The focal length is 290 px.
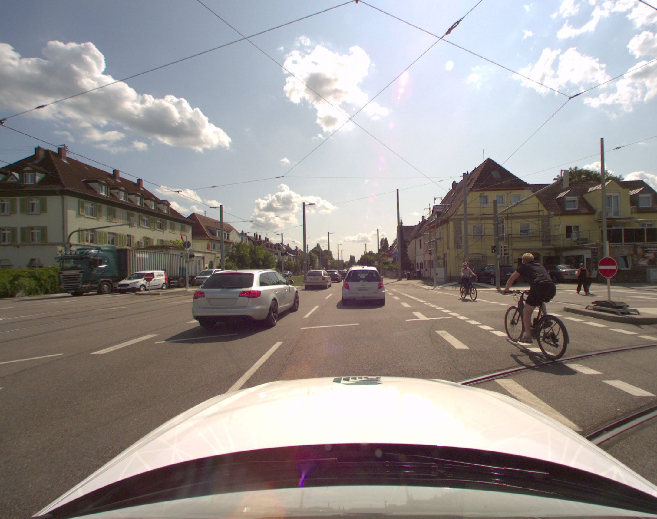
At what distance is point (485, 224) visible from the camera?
90.3 feet

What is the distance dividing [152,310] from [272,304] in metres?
6.59

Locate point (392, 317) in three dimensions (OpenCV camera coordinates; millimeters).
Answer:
(1879, 1661, 8324)

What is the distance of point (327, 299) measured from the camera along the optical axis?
13.9 m

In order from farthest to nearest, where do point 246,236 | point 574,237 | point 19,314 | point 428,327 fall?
1. point 246,236
2. point 574,237
3. point 19,314
4. point 428,327

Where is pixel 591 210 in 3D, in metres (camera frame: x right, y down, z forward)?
(25.46, -4.68, 26.29)

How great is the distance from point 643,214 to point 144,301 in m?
41.6

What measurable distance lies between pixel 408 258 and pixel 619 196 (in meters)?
28.1

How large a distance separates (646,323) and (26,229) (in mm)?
46907

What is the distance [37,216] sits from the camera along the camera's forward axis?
32875mm

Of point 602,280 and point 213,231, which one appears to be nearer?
point 602,280

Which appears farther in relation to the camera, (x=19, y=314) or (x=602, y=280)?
(x=602, y=280)

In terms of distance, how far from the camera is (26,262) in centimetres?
3295

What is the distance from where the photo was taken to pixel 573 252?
24786 mm

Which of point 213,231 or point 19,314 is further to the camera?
point 213,231

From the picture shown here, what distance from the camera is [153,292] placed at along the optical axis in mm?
20772

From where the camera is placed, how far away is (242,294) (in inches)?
255

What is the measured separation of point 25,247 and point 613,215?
58178 mm

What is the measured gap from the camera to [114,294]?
2193 cm

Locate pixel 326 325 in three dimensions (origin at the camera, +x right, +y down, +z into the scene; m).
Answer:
(-0.01, 1.63, 7.31)

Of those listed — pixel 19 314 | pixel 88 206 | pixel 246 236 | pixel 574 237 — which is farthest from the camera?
pixel 246 236

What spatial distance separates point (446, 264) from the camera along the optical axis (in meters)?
30.3

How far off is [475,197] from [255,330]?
27.5 meters
